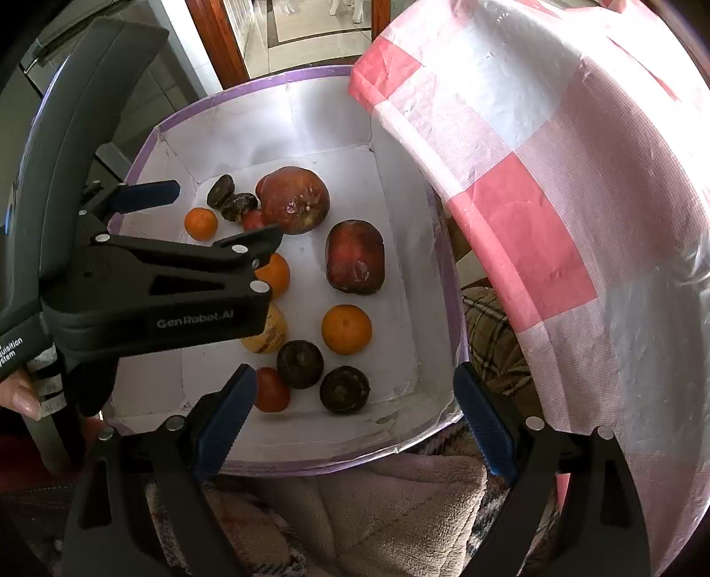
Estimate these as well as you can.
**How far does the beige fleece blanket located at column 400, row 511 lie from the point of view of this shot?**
Relative to the camera, the beige fleece blanket located at column 400, row 511 sits at a depth of 152mm.

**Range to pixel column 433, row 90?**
In camera coordinates, pixel column 433, row 90 has a depth of 89mm.

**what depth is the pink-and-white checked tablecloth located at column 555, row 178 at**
From the viewpoint of this photo, the pink-and-white checked tablecloth located at column 555, row 178 is 68mm away.

